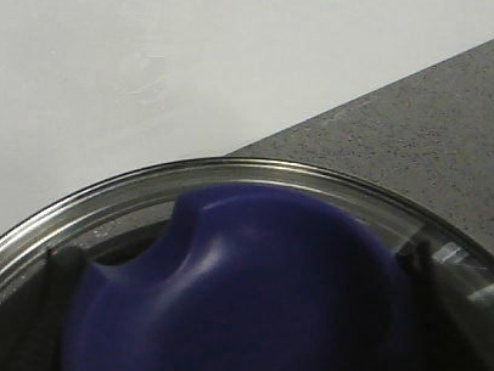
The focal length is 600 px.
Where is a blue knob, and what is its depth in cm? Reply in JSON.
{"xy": [262, 324], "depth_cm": 9.6}
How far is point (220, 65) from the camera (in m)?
0.432
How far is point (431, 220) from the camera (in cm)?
18.2
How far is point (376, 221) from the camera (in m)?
0.178
